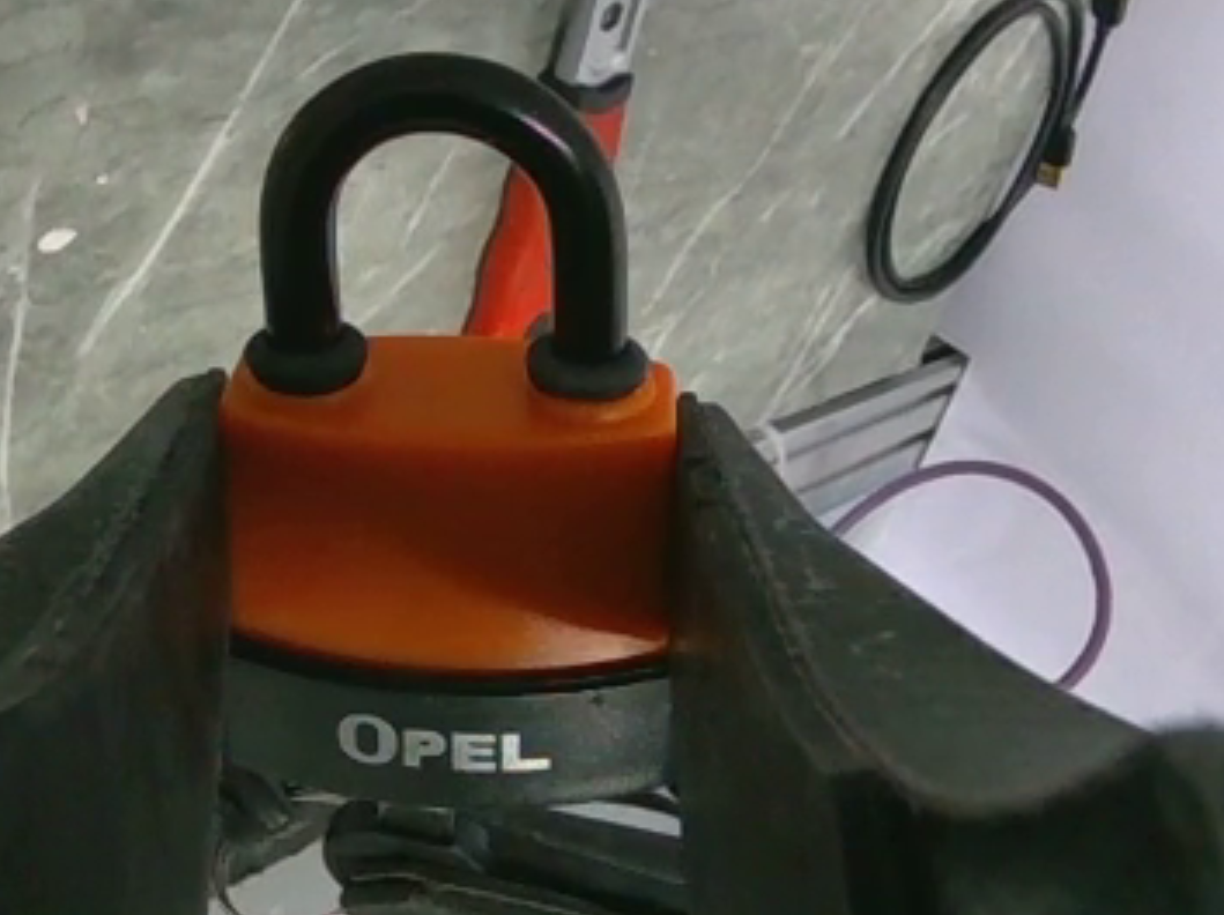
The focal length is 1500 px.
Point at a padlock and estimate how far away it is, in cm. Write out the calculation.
Pixel: (442, 462)
Edge pixels: (223, 431), (677, 431)
Size in the image = 677 - 223 = 454 px
Physical size ~ 4.0 cm
Distance = focal length * physical size / size in the image = 1500 * 4.0 / 454 = 13.2 cm
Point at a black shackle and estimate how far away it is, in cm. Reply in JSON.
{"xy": [400, 98], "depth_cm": 12.5}
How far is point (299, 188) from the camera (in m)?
0.129
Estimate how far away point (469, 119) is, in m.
0.125
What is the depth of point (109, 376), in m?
0.338
